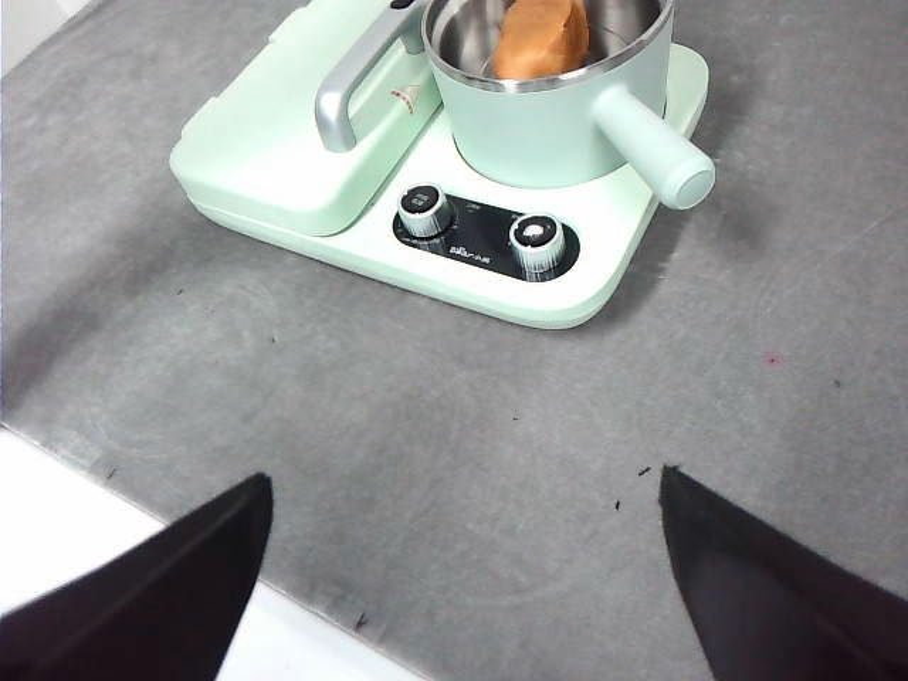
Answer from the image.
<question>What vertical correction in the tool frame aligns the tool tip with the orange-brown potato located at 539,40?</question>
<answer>100 millimetres up</answer>
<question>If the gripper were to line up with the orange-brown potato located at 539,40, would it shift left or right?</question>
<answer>right</answer>
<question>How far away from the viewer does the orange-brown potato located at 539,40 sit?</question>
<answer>394 millimetres</answer>
